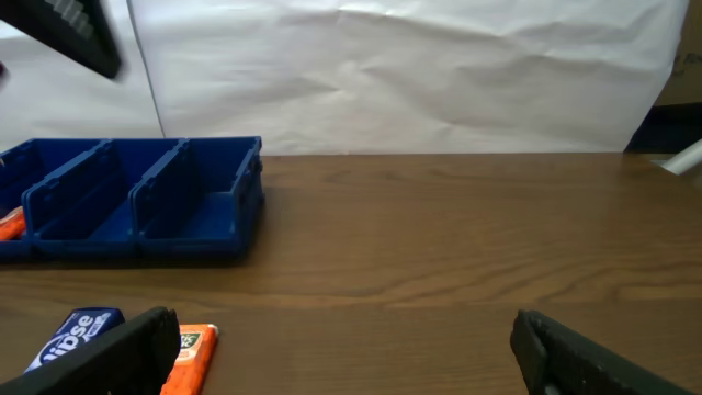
The lateral move that lines the hand up with the tray at 144,203 is 21 centimeters to the left.
The remaining forward travel before the fingers are even with the tray at 144,203 is 23 centimeters.
